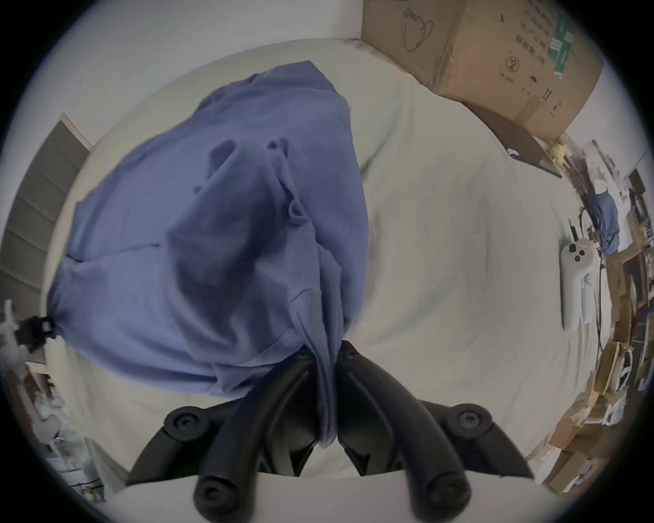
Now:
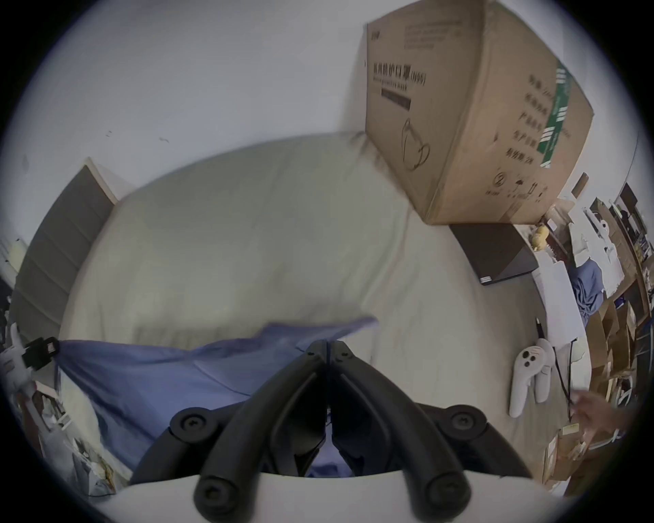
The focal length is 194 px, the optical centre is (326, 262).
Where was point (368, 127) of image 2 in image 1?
[364, 31]
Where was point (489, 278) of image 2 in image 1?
[517, 153]
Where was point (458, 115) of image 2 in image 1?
out of view
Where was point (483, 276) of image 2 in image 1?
[509, 148]
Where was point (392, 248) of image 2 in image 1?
[398, 98]
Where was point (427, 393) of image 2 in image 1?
[478, 260]
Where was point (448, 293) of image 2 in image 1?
[474, 147]
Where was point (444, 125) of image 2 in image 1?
out of view
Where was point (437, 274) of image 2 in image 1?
[457, 128]
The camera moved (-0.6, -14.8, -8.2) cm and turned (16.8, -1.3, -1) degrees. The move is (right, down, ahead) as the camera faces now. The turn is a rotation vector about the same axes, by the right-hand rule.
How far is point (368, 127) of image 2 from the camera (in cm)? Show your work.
Match in image 1: (364, 31)
Lens distortion: too large to triangulate
Depth ≈ 66.0 cm
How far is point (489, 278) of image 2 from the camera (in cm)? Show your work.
Match in image 1: (517, 153)
Lens distortion: too large to triangulate
Depth ≈ 30.4 cm
